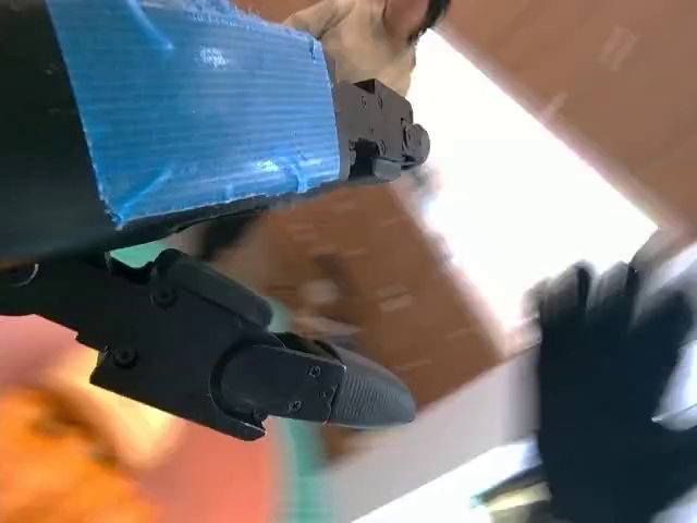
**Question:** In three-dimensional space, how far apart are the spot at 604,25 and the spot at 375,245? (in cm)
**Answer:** 129.1 centimeters.

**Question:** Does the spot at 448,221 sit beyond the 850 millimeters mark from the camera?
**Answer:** Yes.

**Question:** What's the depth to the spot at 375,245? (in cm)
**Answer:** 202.0 centimeters.

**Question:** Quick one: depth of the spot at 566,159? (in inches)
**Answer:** 69.9 inches.

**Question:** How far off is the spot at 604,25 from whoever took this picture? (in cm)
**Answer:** 169.0 centimeters.

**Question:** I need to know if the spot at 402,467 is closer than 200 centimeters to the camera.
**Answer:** Yes.

